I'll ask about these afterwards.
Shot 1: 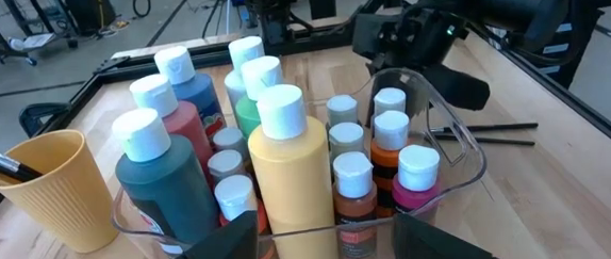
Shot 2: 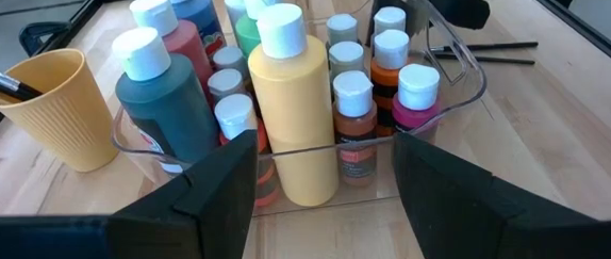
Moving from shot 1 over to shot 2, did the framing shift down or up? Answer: down
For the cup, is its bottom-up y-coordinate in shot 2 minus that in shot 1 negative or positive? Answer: positive
